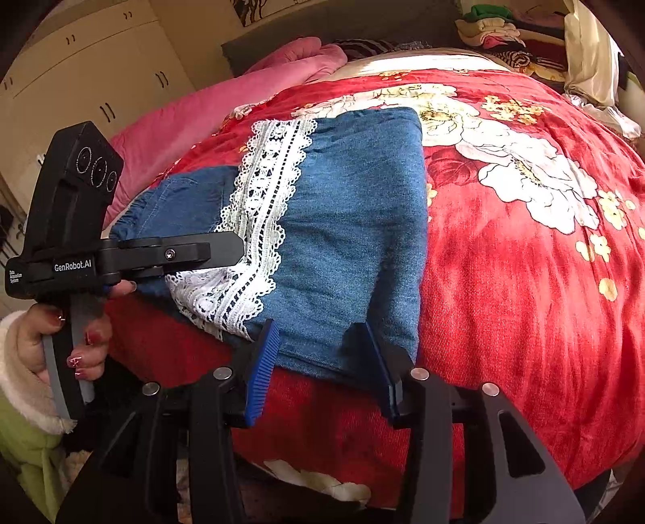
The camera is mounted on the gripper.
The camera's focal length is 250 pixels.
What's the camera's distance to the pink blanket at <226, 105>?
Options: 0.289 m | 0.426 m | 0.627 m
0.627 m
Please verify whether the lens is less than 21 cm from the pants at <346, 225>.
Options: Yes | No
Yes
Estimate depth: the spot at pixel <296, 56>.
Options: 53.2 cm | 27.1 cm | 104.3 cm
104.3 cm
